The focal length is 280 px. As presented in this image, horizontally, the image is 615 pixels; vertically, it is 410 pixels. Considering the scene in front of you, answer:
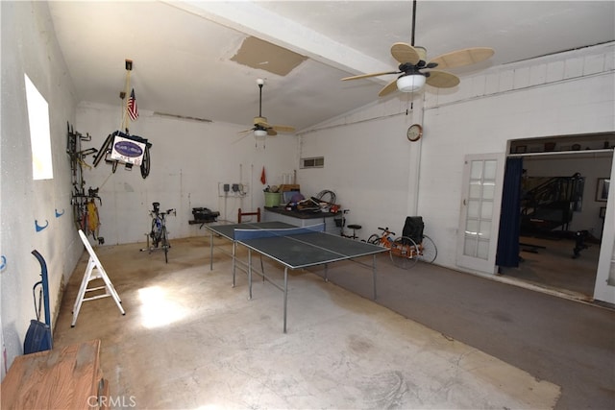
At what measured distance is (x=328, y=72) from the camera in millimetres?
4805

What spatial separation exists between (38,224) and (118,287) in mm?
1915

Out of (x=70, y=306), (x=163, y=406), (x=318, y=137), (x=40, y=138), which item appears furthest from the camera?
(x=318, y=137)

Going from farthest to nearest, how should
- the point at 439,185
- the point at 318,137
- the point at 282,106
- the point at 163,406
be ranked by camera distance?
the point at 318,137 > the point at 282,106 > the point at 439,185 > the point at 163,406

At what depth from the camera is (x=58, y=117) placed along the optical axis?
363 cm

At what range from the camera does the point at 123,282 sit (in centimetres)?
418

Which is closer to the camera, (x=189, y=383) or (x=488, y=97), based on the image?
(x=189, y=383)

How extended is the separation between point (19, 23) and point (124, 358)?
2794mm

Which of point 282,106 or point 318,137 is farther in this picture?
point 318,137

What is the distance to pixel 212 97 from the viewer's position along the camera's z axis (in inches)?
227

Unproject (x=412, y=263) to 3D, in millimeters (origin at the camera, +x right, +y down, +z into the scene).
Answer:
(2101, 1170, 5504)

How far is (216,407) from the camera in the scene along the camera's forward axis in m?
1.98

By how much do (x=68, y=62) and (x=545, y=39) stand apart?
6660 mm

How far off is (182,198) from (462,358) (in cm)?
671

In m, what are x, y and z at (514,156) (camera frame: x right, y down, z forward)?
(3.42, -0.81, 4.56)

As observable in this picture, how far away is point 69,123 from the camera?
15.2ft

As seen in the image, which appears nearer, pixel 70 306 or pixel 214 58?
pixel 70 306

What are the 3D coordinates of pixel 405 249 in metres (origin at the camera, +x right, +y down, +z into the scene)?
(1.89, 0.86, 5.34)

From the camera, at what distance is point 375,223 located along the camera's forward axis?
6.62m

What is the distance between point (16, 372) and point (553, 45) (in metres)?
5.97

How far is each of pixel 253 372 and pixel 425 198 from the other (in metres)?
4.65

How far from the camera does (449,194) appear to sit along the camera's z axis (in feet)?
17.3

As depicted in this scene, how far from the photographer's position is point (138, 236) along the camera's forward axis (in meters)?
6.59
